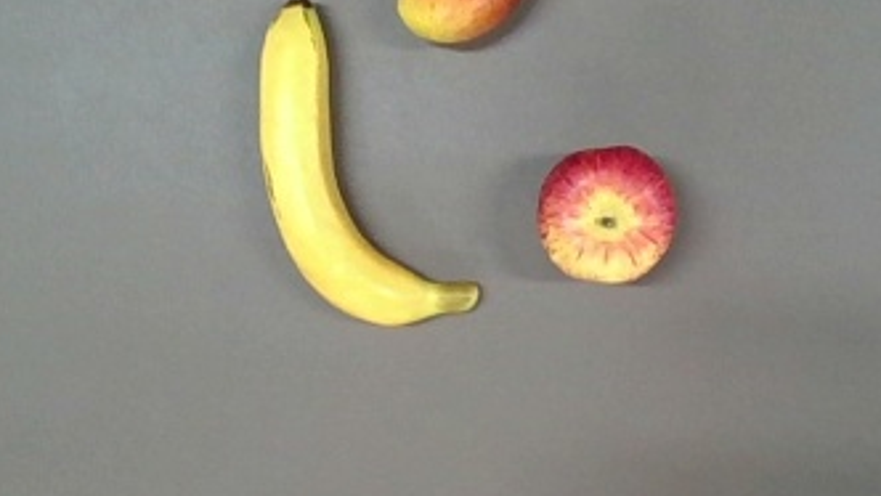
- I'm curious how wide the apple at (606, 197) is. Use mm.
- About 71 millimetres
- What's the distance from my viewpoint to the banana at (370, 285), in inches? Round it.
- About 23 inches
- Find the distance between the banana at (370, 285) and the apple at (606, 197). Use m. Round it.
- About 0.14 metres
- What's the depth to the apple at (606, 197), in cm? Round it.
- About 53 centimetres
